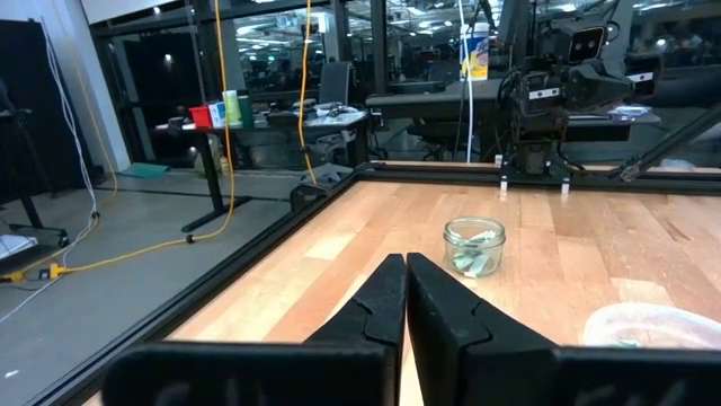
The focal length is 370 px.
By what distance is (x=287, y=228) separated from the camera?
57.0 centimetres

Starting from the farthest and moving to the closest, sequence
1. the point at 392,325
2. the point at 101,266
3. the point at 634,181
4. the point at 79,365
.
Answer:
the point at 101,266 → the point at 634,181 → the point at 79,365 → the point at 392,325

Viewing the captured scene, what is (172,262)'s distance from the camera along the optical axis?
95.30 inches

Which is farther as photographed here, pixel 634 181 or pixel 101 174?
pixel 101 174

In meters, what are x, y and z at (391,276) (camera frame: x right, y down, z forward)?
(0.006, 0.016, 0.086)

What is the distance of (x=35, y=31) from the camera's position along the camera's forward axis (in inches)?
144.30

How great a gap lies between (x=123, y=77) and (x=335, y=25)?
8.902ft

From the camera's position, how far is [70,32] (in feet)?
12.984

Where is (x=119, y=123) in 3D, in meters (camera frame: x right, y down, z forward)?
(-3.059, -1.047, 4.530)

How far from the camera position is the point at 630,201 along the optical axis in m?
0.606

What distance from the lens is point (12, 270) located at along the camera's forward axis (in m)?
2.459

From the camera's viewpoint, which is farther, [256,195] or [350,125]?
[256,195]

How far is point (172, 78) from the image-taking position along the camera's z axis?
4.199m

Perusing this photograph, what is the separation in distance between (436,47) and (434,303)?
3454 mm

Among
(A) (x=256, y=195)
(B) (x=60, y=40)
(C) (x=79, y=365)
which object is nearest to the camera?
(C) (x=79, y=365)

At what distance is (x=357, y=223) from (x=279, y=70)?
12.014 feet

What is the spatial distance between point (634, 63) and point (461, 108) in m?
0.576

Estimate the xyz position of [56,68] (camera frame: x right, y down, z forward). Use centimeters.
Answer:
(-328.9, -148.6, 386.5)

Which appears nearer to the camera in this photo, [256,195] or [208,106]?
[208,106]

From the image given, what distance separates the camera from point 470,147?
1053 mm

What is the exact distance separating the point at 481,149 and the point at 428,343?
1058 mm

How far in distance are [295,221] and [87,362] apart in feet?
1.072

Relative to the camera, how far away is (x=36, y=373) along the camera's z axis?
1539mm
